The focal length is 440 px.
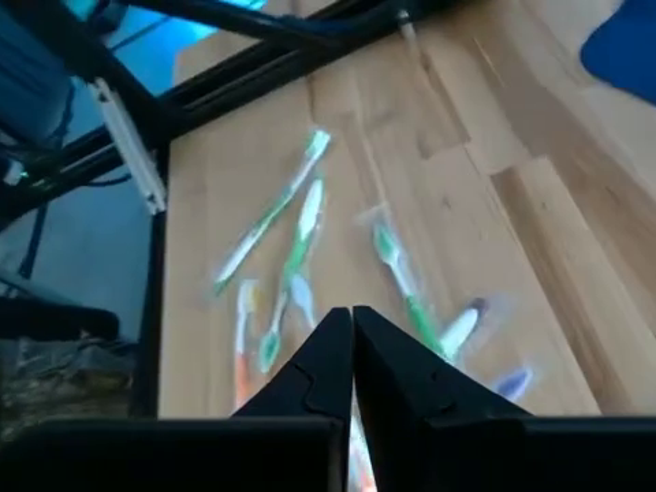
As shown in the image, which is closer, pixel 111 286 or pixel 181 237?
pixel 181 237

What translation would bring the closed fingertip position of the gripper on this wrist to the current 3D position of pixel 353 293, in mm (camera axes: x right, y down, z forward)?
(12, 18, 238)

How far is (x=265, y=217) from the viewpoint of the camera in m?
0.41

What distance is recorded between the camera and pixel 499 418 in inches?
1.55

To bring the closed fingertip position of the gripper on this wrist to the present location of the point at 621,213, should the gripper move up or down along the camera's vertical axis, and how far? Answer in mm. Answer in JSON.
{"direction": "up", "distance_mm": 40}

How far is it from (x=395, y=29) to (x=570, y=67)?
7.17 inches

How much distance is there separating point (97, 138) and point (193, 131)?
0.480 ft

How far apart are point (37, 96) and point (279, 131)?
255.8 centimetres

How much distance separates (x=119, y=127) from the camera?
470 mm

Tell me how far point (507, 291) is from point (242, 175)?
0.28 metres

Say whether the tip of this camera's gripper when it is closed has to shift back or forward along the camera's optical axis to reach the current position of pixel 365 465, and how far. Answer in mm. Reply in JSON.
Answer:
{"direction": "forward", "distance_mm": 161}

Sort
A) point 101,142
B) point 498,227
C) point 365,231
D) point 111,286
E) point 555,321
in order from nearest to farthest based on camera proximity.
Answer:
point 555,321 < point 498,227 < point 365,231 < point 101,142 < point 111,286

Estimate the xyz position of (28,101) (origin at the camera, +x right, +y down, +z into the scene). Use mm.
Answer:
(-1623, -780, 2331)

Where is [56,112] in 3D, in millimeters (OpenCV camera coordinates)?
(-1543, -758, 2460)

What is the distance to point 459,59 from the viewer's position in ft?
1.38

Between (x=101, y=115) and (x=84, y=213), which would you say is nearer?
(x=101, y=115)

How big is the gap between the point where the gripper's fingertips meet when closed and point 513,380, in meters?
0.21

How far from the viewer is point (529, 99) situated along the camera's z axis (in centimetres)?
36.9

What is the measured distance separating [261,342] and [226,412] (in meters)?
0.06

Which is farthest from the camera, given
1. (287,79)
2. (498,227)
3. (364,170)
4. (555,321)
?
(287,79)

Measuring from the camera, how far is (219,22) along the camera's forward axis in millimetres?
434

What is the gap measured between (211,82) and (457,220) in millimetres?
354

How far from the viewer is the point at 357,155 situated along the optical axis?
413 mm

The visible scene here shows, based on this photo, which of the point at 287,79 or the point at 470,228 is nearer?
the point at 470,228

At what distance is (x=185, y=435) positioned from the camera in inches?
1.34

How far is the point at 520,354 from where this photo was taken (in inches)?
11.11

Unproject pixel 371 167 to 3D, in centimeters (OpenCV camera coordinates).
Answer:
(3.8, -7.0, 39.9)
